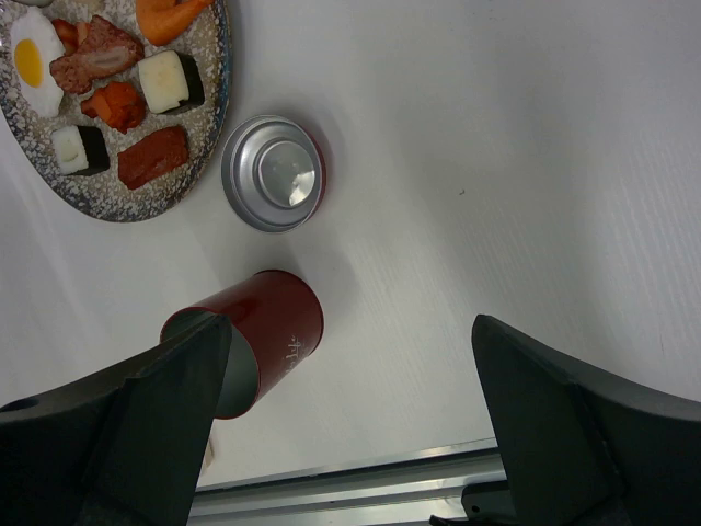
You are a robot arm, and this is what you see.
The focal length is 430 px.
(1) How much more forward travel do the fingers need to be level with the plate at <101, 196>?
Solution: 23.5 centimeters more.
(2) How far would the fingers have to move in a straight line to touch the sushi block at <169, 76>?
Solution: Around 28.1 centimeters, I'd say.
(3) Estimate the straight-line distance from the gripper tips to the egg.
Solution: Estimated at 40.9 centimeters.
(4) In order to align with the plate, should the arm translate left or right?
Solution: Left.
